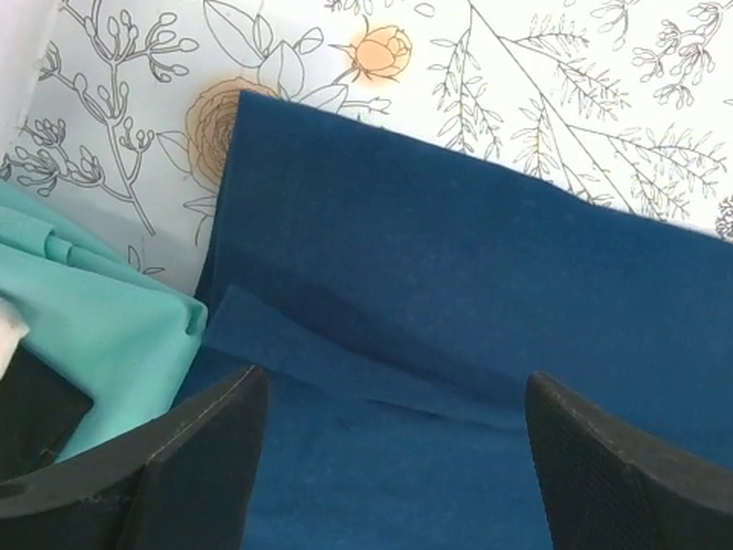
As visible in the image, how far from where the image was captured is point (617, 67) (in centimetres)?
21.6

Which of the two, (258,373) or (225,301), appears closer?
(258,373)

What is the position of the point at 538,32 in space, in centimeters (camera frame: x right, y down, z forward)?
(6.0, -8.5, 21.1)

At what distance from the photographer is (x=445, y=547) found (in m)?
0.248

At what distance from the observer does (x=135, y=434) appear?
0.099 m

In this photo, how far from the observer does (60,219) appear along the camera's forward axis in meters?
0.208

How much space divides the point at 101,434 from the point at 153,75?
123 millimetres

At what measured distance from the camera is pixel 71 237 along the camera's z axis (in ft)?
0.671

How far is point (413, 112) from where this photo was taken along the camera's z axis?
0.214 metres

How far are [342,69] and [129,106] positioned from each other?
0.073 metres

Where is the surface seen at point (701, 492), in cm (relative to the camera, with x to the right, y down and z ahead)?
(4.2, 2.7, 7.0)

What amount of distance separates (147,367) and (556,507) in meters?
0.142

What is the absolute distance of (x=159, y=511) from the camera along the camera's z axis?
8.5cm

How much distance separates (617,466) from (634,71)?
0.586 ft

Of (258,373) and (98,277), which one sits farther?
(98,277)

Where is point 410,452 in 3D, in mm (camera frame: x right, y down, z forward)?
(17, 71, 235)

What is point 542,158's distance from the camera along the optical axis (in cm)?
22.1

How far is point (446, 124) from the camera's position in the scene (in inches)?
8.51

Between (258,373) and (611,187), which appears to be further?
(611,187)

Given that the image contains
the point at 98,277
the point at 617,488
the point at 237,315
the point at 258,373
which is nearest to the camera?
the point at 617,488

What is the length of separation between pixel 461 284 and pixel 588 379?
68 millimetres

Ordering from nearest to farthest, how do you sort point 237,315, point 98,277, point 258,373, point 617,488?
point 617,488 < point 258,373 < point 98,277 < point 237,315
